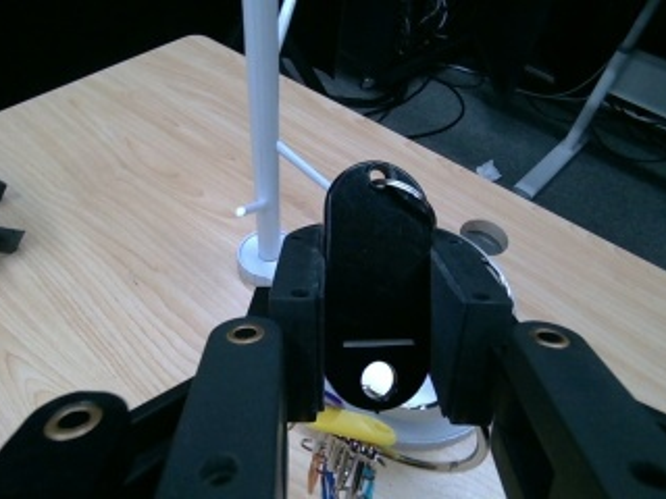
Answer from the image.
Work out how far the black key fob near (377, 279) is from the camera's viewpoint.
a) 96 millimeters
b) 176 millimeters
=> a
Is the spot at (342, 317) further back in the scene than the spot at (65, 221)?
a) Yes
b) No
=> b
Farther one, the spot at (119, 28) or the spot at (240, 80)?
a) the spot at (240, 80)
b) the spot at (119, 28)
=> b
From the camera, how far is the spot at (652, 104)?
a) 367 millimeters
b) 865 millimeters
c) 563 millimeters
d) 1328 millimeters
=> d
Which of these is closer to the viewer: the spot at (425, 246) or the spot at (92, 25)?
a) the spot at (425, 246)
b) the spot at (92, 25)
=> a
